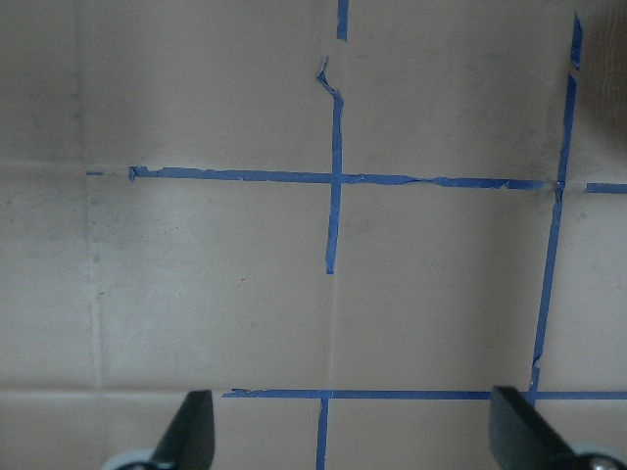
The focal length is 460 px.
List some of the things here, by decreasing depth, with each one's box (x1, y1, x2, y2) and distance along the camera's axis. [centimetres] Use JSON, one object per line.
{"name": "blue tape strip", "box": [537, 392, 627, 400], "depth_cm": 52.2}
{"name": "blue tape strip", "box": [315, 398, 329, 470], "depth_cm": 52.0}
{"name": "blue tape strip", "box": [585, 183, 627, 194], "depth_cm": 48.1}
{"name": "blue tape strip", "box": [316, 59, 344, 274], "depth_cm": 46.4}
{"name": "blue tape strip", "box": [128, 166, 331, 183], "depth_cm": 45.5}
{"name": "blue tape strip", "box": [570, 14, 583, 70], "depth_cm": 45.2}

